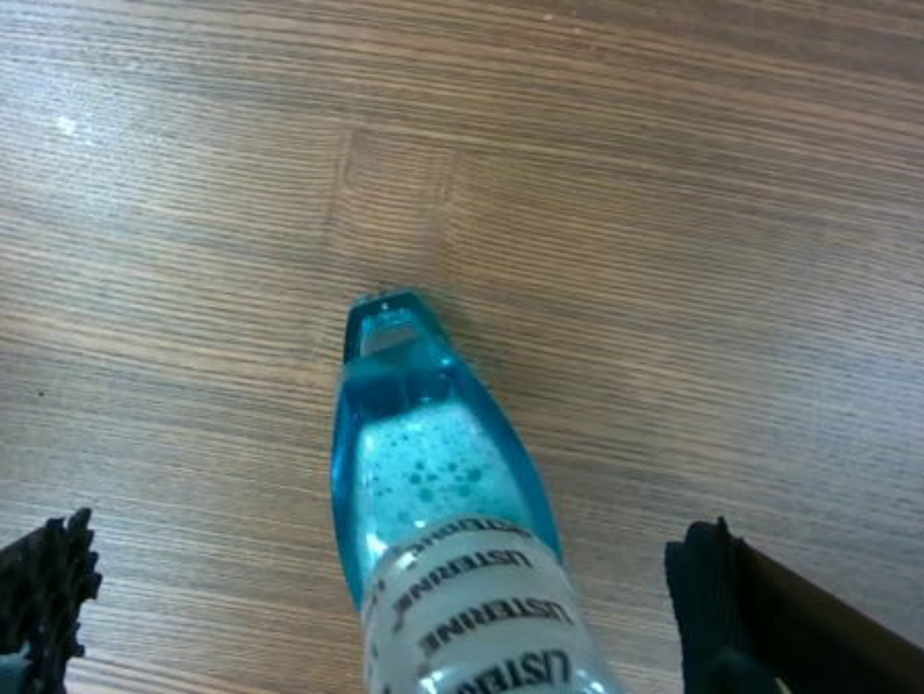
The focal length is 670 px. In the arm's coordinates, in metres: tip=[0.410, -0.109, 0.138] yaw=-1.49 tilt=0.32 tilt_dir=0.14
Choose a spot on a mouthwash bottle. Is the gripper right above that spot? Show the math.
Mouthwash bottle: at (449, 548)
Spot straight below the gripper: (374, 561)
Gap right in the image ≈ 0.010 m
Gap up in the image ≈ 0.005 m
Image right, in the arm's axes = (cos(yaw), sin(yaw)) = (cos(-1.49), sin(-1.49)) = (0.081, -0.997)
Image up, in the arm's axes = (-sin(yaw), cos(yaw)) = (0.997, 0.081)
Move = gap right · image right + gap up · image up = 0.010 · (0.081, -0.997) + 0.005 · (0.997, 0.081) = (0.006, -0.010) m
Goal = tip + move = (0.410, -0.109) + (0.006, -0.010) = (0.416, -0.119) m
Length of the move = √(0.006² + (-0.010)²) = 0.012 m
Lined up (within 0.02 m)? 0.012 < 0.02, so yes
